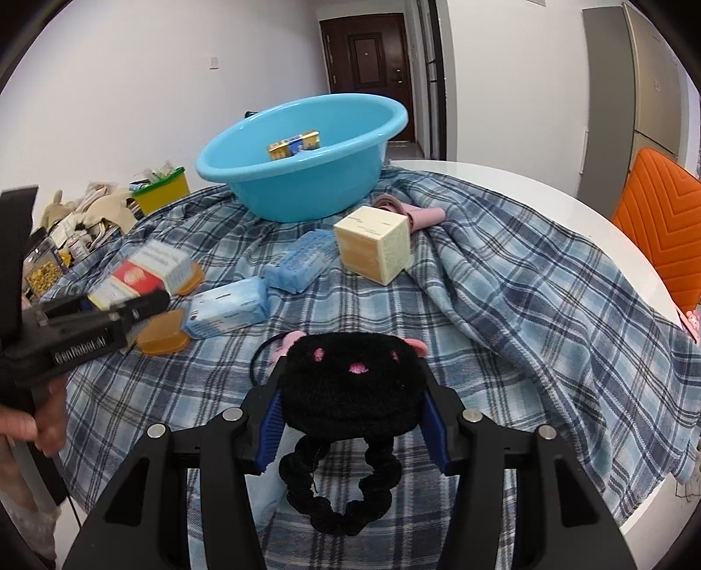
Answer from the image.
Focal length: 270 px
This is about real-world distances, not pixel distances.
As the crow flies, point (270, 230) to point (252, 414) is 30.2cm.
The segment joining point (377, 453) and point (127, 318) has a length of 16.5cm.
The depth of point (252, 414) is 7.7cm.
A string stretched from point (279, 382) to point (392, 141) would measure 447.3cm.
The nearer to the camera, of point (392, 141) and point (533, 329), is point (533, 329).
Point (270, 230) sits 34.3cm from the camera.
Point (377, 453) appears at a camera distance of 9.8cm.
